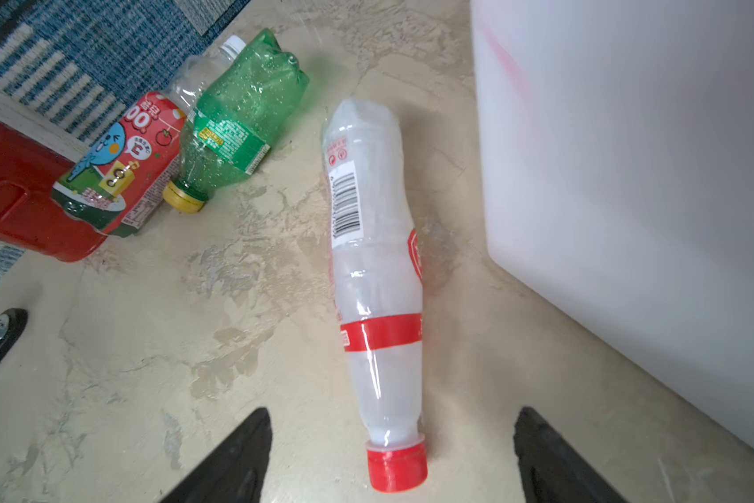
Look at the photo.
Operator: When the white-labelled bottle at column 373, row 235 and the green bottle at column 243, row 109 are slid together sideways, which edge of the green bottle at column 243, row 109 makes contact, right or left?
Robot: right
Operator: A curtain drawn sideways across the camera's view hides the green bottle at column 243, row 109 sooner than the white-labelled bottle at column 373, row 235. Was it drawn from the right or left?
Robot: left
